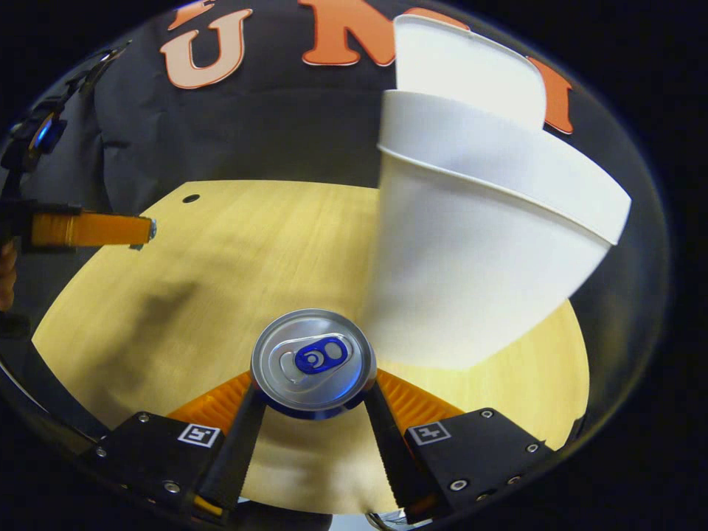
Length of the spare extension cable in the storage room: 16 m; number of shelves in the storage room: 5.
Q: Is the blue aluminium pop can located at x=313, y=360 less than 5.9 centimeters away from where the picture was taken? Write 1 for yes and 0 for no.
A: 0
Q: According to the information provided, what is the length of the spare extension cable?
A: The spare extension cable is 16 m long.
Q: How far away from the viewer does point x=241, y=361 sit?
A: About 24.8 centimeters.
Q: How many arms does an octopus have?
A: An octopus has eight arms.
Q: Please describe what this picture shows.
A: The picture shows a gripper with orange and black fingers holding a drink can above a table, with a large white container nearby and large letters on a dark backdrop.
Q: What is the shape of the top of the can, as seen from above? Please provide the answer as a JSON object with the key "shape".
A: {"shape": "circle"}
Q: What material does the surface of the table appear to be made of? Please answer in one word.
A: Wood
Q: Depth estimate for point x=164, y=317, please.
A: Depth: 27.8 centimeters.
